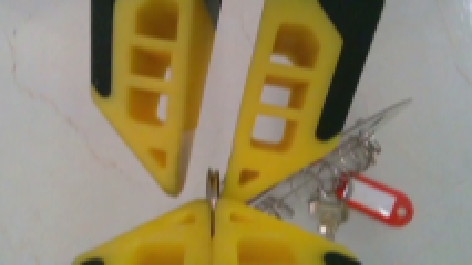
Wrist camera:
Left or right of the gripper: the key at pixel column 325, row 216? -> Confirmed: right.
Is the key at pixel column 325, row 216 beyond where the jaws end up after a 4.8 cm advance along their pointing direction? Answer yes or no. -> Yes.
